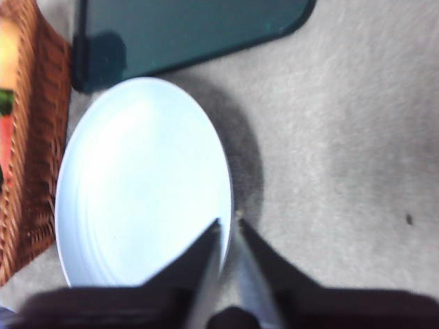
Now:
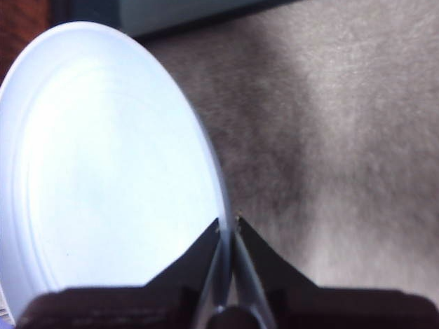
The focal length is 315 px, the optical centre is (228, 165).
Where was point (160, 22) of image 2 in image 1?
[156, 62]
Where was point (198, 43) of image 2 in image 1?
[185, 77]
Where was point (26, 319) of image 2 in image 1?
on the gripper
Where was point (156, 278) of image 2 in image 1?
on the gripper
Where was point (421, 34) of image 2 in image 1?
[331, 65]
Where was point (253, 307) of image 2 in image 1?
on the gripper
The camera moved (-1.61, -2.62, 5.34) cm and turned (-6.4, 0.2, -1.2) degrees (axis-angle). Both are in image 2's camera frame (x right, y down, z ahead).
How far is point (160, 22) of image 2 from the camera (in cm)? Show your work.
Match in image 1: (156, 62)
Lens distortion: small
Without the rotation = (156, 62) rotated by (6.4, -0.2, 1.2) degrees = (154, 20)
Shift in x = 154 − 160 = -6 px, too small to triangulate
Depth by eye ≈ 20.3 cm
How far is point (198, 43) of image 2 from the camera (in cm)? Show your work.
Match in image 1: (185, 77)
Lens distortion: small
Without the rotation = (185, 77) rotated by (6.4, -0.2, 1.2) degrees = (184, 37)
Shift in x = 184 − 198 = -14 px
Pixels from centre = 184 − 228 = -44 px
Depth = (focal length × move right − pixels from centre × move ahead) / shift = (315 × (-1.61) − (-44) × 5.34) / (-14) = (-507.15 − (-234.96)) / (-14) = -272.19 / (-14) = 19.4 cm
